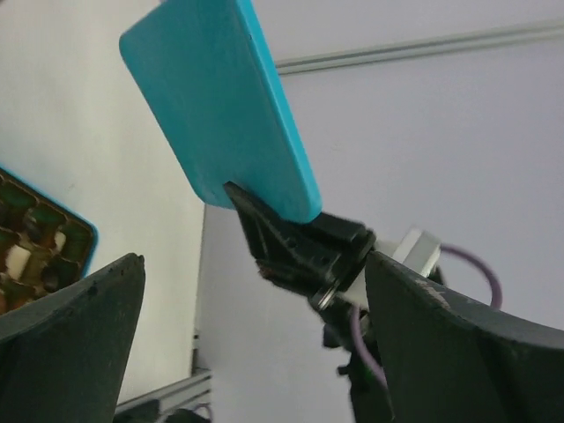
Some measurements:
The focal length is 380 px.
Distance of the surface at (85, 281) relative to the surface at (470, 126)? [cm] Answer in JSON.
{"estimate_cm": 84.9}
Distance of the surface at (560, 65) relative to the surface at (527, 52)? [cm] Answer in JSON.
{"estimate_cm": 6.6}
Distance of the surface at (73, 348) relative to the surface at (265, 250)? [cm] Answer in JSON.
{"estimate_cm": 25.8}
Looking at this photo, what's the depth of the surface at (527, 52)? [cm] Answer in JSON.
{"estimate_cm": 80.1}
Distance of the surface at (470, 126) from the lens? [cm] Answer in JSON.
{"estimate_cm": 80.5}
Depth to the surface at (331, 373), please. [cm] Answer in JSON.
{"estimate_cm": 78.9}
